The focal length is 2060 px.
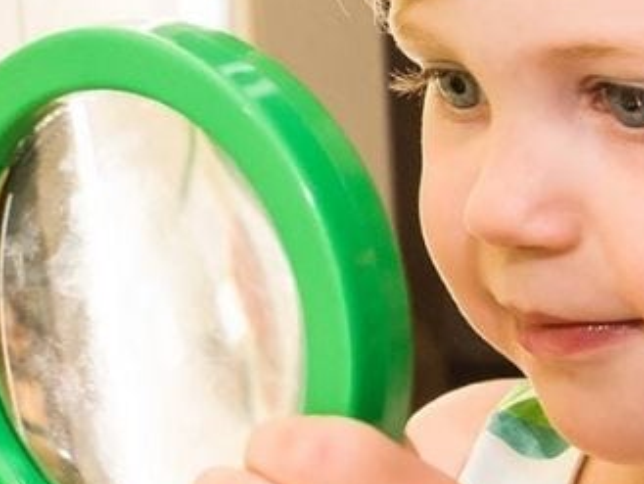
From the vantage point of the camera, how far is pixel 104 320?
0.48 metres

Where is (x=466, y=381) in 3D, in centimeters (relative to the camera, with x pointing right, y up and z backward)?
(6, -6, -85)

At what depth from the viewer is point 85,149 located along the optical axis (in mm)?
454

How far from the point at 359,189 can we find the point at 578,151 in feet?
0.45

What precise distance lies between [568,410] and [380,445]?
152 mm

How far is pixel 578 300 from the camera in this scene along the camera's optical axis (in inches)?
21.6

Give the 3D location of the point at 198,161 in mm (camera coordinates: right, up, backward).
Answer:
(-26, 17, -434)

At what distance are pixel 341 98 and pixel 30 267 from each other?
353 millimetres

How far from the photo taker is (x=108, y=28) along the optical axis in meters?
0.42

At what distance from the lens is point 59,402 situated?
0.48 m

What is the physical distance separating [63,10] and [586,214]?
47 cm

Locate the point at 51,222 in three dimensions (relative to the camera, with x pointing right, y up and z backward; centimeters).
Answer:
(-6, 0, -47)

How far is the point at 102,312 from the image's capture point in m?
0.48

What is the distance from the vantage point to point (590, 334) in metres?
0.56

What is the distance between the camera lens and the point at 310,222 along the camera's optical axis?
1.31ft

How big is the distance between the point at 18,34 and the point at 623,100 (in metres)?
0.49

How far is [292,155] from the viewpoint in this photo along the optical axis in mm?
401

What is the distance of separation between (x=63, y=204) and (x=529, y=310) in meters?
0.15
